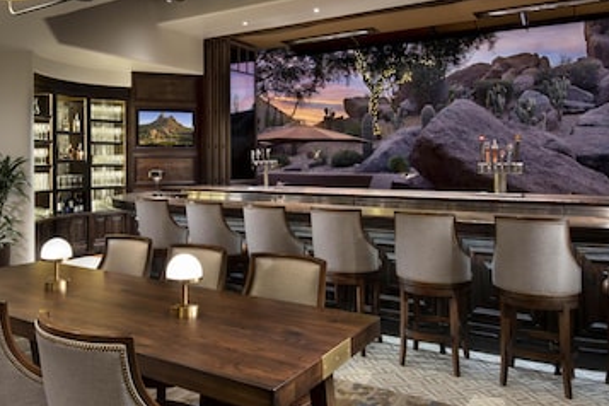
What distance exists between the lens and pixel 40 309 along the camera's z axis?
238 centimetres

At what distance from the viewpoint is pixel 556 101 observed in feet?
27.1

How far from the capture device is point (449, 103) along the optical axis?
886 centimetres

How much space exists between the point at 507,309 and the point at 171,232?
288 cm

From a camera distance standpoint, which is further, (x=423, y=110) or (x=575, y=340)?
(x=423, y=110)

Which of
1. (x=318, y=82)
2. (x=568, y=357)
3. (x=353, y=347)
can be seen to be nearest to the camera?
(x=353, y=347)

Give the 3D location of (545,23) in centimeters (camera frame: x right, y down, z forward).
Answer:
(326, -249, 822)

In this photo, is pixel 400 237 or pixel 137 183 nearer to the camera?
pixel 400 237

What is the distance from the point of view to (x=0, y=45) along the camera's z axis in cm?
673

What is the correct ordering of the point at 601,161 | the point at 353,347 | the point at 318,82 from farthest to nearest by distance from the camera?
1. the point at 318,82
2. the point at 601,161
3. the point at 353,347

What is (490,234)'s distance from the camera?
411cm

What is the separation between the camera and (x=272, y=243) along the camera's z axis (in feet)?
14.9

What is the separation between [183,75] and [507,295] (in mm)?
6928

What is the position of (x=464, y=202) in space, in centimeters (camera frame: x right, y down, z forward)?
(154, -2, 586)

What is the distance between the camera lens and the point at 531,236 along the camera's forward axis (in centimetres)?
372

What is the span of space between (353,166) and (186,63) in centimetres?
323

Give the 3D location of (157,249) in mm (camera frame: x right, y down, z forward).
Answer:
(-1381, 436, 5240)

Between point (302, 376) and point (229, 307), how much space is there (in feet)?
2.68

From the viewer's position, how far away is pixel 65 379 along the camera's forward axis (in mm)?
1592

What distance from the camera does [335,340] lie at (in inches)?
82.4

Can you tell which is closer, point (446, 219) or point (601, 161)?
point (446, 219)

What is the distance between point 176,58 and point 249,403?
25.8ft

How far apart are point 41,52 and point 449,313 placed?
6163 millimetres
